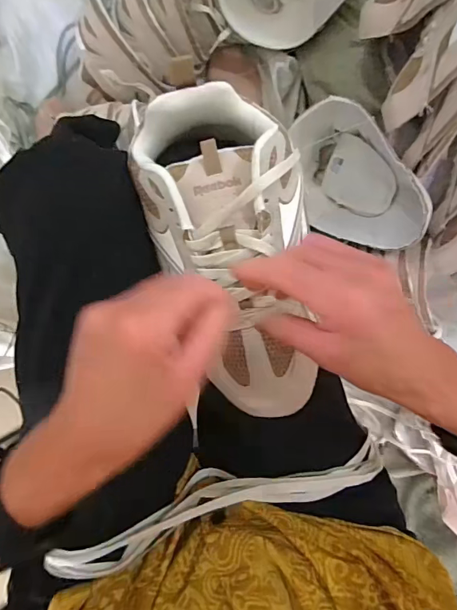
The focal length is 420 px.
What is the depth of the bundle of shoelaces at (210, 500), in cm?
34.0
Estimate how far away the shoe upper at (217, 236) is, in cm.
31.5
